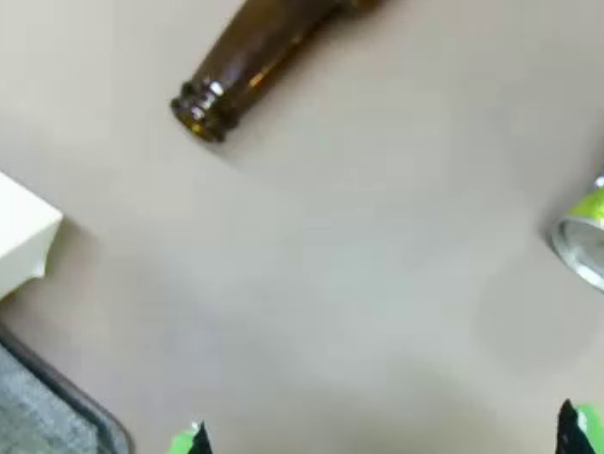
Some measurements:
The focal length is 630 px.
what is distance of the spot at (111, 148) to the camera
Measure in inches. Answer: 8 in
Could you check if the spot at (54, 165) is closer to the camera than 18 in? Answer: yes
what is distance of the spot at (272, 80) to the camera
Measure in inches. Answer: 8 in
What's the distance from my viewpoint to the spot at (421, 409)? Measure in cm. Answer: 20 cm
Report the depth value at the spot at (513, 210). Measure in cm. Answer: 21 cm
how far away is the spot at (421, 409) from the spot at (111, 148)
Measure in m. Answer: 0.14 m
